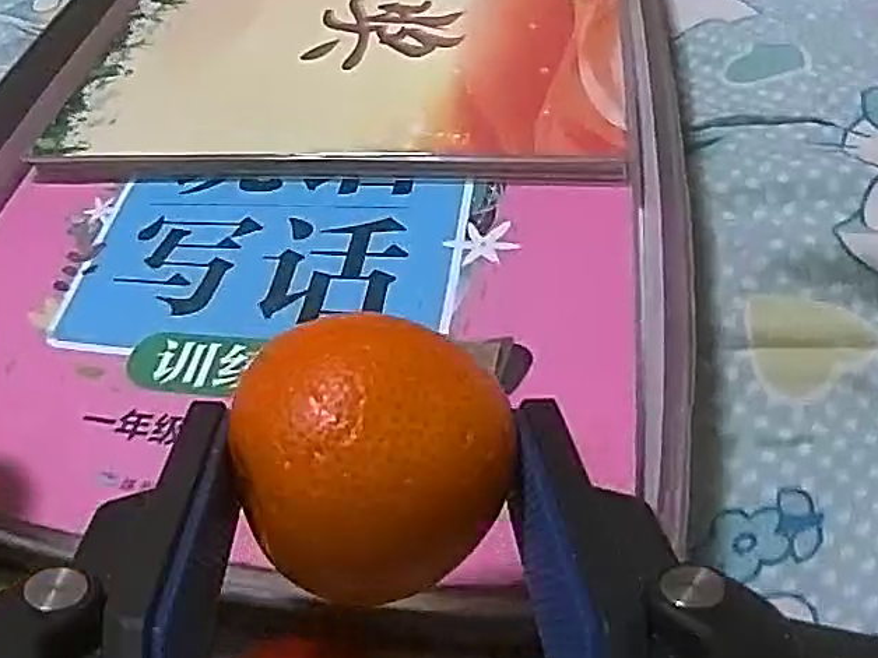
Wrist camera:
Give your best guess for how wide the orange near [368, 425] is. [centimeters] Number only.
3.4
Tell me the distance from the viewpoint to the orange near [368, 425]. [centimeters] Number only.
9.8
